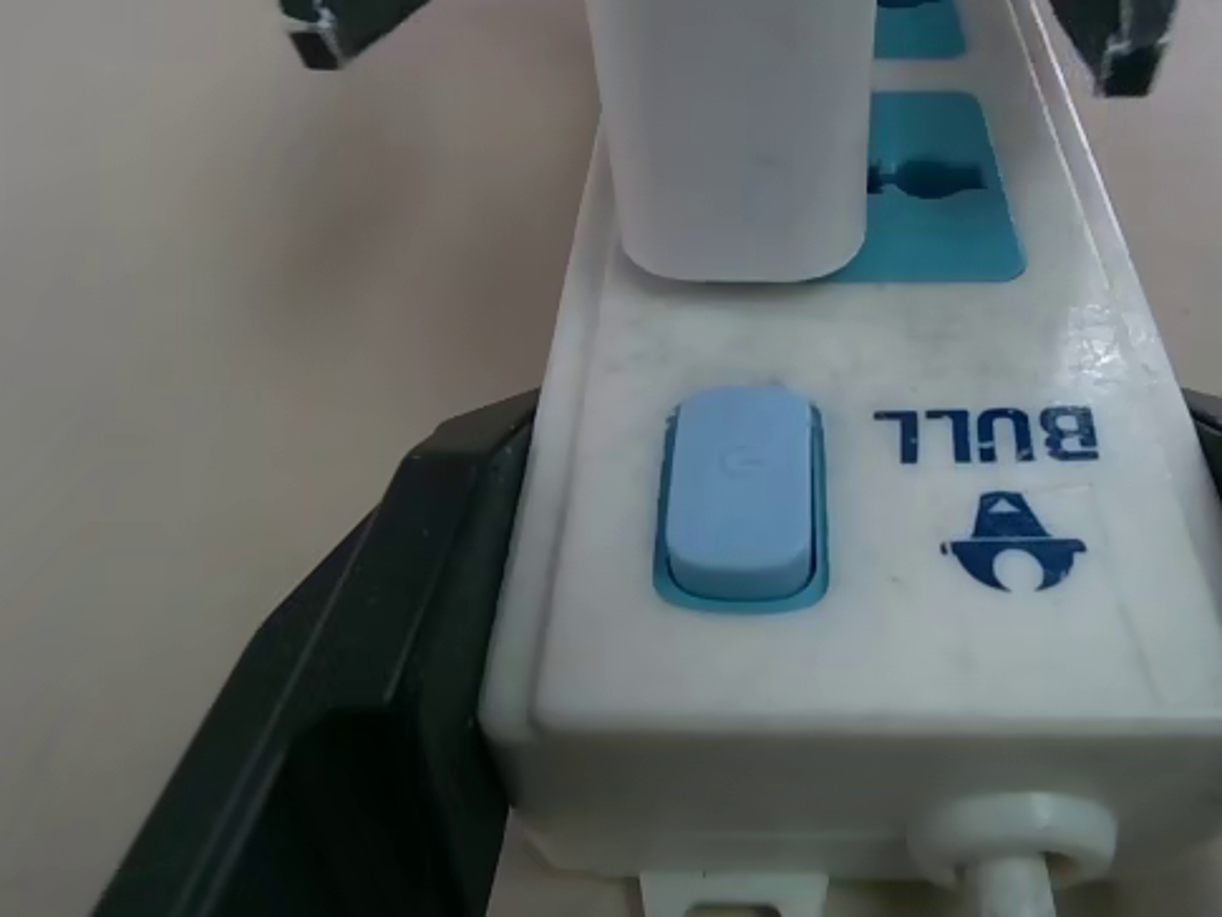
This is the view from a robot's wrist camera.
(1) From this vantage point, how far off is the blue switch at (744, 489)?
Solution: Approximately 7.5 centimetres
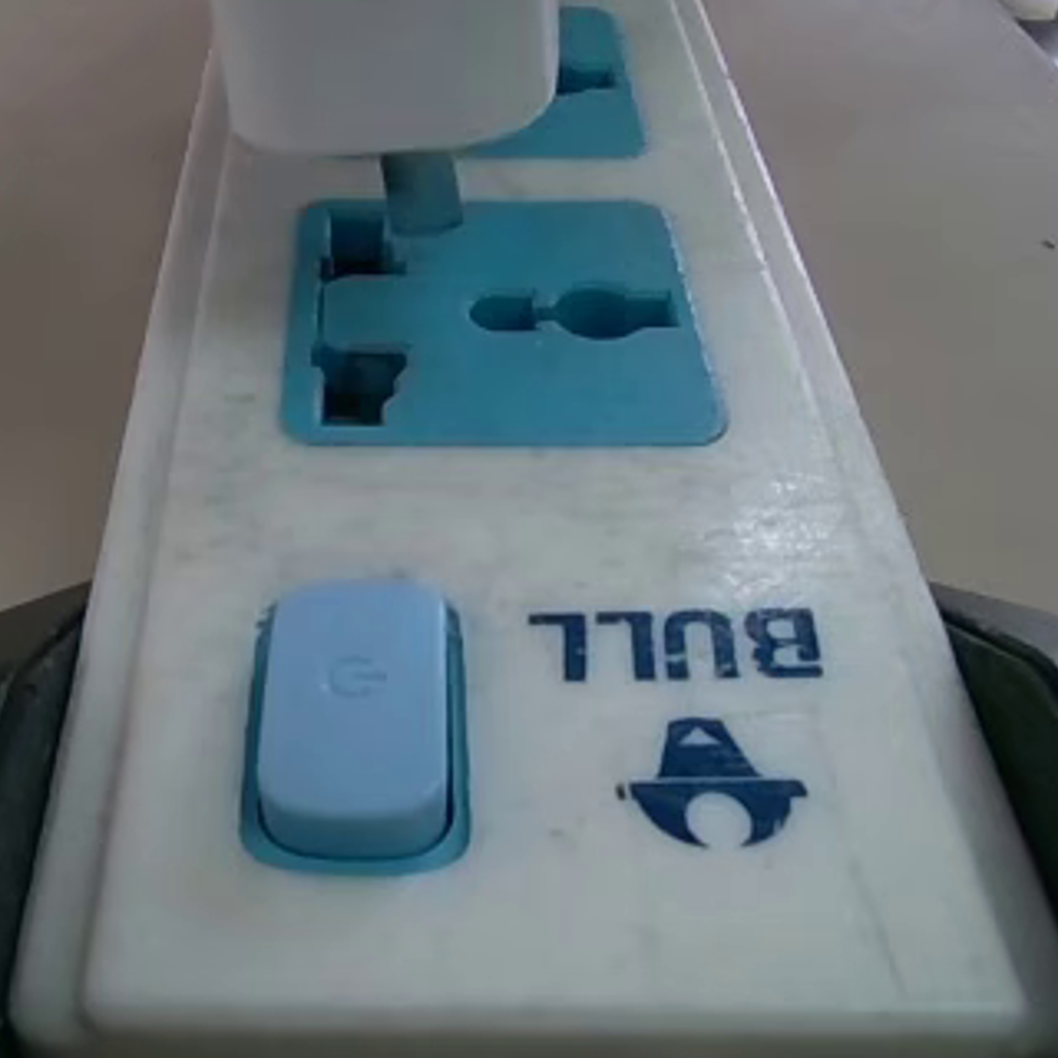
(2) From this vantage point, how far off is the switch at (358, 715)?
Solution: Approximately 7.5 centimetres
